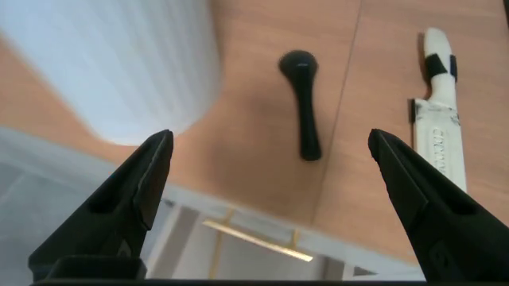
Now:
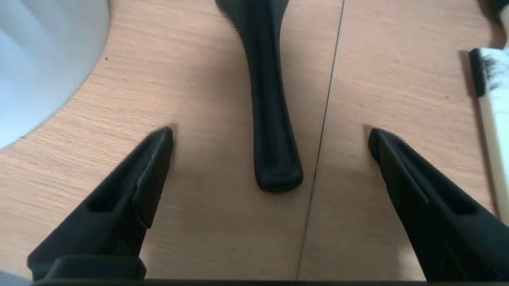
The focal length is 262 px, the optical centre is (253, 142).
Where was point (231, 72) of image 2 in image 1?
[286, 103]
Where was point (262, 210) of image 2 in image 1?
[302, 169]
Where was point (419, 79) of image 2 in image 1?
[385, 112]
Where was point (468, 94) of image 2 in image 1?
[408, 122]
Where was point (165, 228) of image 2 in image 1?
[256, 174]
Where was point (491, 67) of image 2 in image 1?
[419, 109]
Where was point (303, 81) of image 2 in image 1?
[323, 110]
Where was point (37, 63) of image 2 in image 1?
[203, 95]
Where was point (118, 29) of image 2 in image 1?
[227, 77]
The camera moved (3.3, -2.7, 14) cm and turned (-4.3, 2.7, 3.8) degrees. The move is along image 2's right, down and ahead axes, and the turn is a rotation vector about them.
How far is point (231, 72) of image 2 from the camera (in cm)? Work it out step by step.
Match in image 1: (286, 103)
Lens distortion: small
With the camera's turn undone = (286, 103) rotated by (4.3, -2.7, -3.8) degrees = (271, 81)
Parallax in x = 271 - 231 = 40 px
Pixels from centre = 271 - 253 = 18 px
Depth = (focal length * move right - pixels from centre * move ahead) / parallax = (262 * 3.3 - 18 * 14) / 40 = (864.6 - 252) / 40 = 612.6 / 40 = 15.3 cm
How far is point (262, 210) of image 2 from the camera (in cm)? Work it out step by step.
Match in image 1: (302, 169)
Lens distortion: small
With the camera's turn undone = (302, 169) rotated by (4.3, -2.7, -3.8) degrees = (290, 146)
Parallax in y = 146 - 210 = -64 px
Pixels from centre = 146 - 142 = 4 px
Depth = (focal length * move down - pixels from centre * move ahead) / parallax = (262 * (-2.7) - 4 * 14) / (-64) = (-707.4 - 56) / (-64) = -763.4 / (-64) = 11.9 cm
